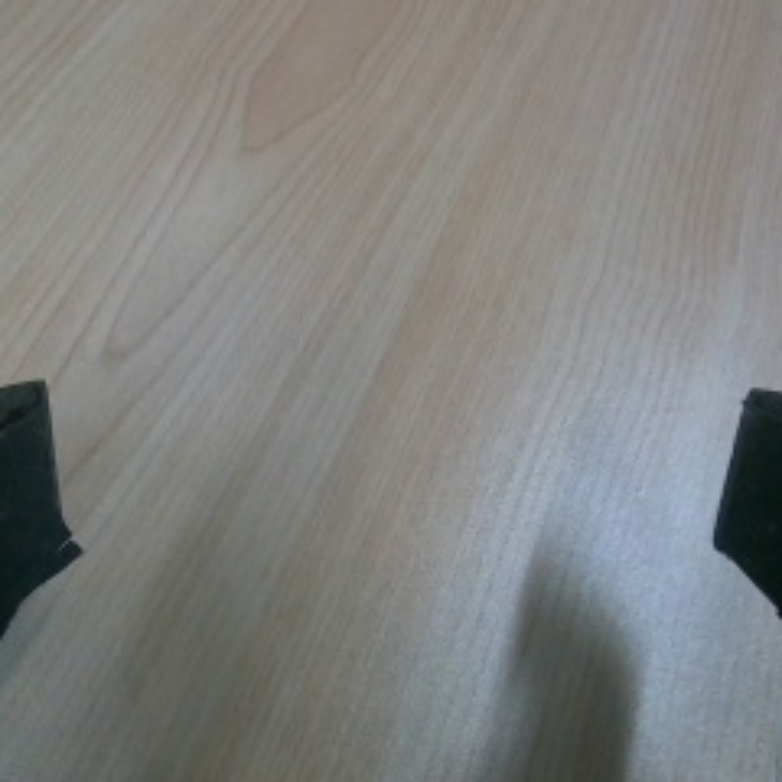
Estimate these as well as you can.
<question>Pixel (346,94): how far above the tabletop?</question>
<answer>About 0 cm</answer>
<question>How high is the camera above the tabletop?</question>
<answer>About 12 cm</answer>
